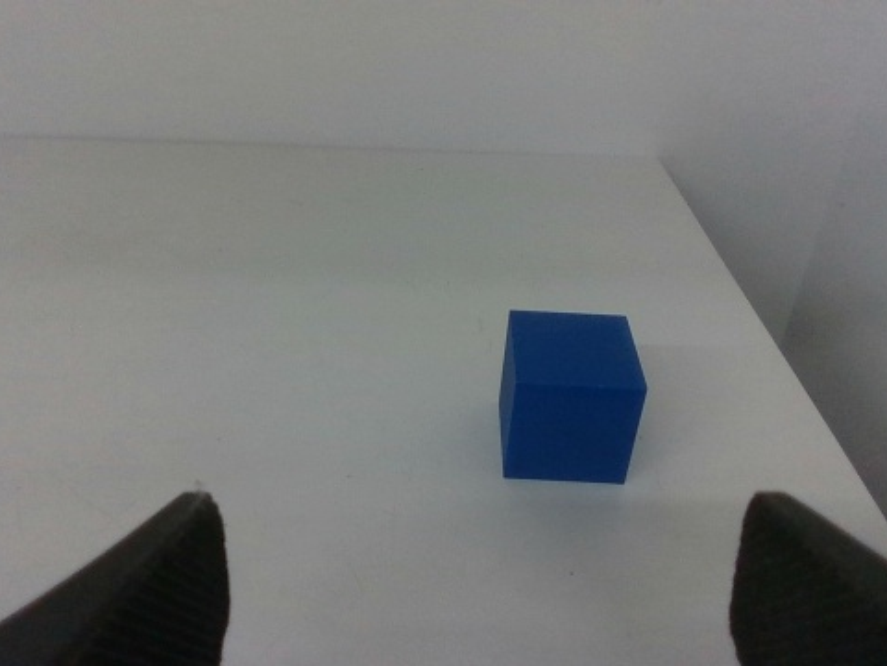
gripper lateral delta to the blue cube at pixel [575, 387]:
4 cm to the right
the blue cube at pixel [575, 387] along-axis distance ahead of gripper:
18 cm
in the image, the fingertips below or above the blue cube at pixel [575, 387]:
below
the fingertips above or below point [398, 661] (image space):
above
